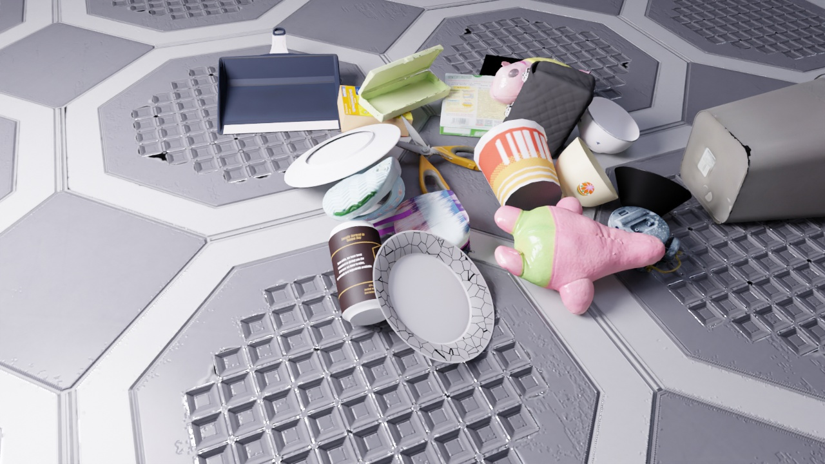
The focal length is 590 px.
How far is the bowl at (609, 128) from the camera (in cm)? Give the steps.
Opposite edges: (583, 114), (631, 145)
True span ≈ 10.5 cm
Span in pixels = sqrt((631 - 583)^2 + (145 - 114)^2) = 57 px
Distance = focal length * true span / span in pixels = 590 * 10.5 / 57 = 108.7 cm
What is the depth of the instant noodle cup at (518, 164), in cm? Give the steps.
Opposite edges: (503, 122), (528, 210)
True span ≈ 14.8 cm
Span in pixels = sqrt((528 - 503)^2 + (210 - 122)^2) = 91 px
Distance = focal length * true span / span in pixels = 590 * 14.8 / 91 = 96.0 cm
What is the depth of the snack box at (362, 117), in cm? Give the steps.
Opposite edges: (339, 127), (408, 131)
True span ≈ 12.9 cm
Span in pixels = sqrt((408 - 339)^2 + (131 - 127)^2) = 69 px
Distance = focal length * true span / span in pixels = 590 * 12.9 / 69 = 110.3 cm
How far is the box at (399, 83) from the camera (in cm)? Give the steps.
Opposite edges: (360, 104), (442, 46)
True span ≈ 18.6 cm
Span in pixels = sqrt((442 - 360)^2 + (104 - 46)^2) = 100 px
Distance = focal length * true span / span in pixels = 590 * 18.6 / 100 = 109.7 cm
